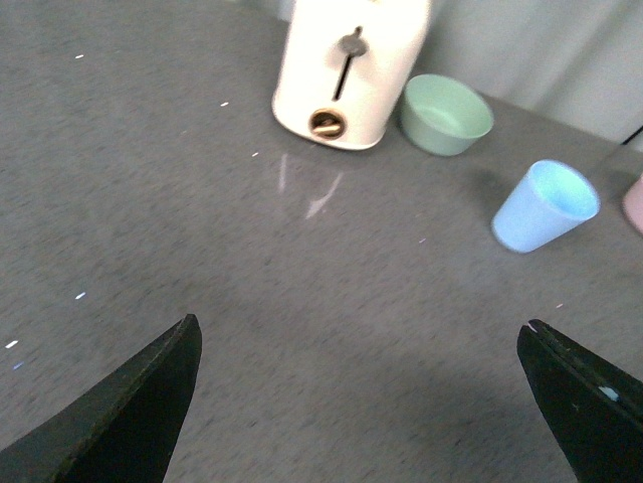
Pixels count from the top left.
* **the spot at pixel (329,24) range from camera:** 0.34 m
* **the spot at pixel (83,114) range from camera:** 0.40 m
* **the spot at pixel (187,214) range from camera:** 0.37 m
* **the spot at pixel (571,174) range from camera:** 0.43 m
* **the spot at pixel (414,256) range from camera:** 0.41 m
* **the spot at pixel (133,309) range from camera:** 0.31 m
